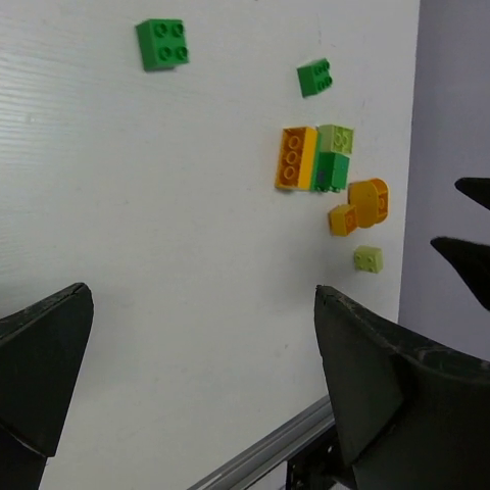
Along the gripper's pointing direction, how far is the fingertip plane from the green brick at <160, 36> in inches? 8.8 in
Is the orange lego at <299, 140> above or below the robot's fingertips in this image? above
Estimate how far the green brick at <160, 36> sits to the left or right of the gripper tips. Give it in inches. left: 1.5 in
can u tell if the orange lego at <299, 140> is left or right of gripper right
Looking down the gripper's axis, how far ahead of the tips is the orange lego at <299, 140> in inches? 10.7 in
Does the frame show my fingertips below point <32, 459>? no
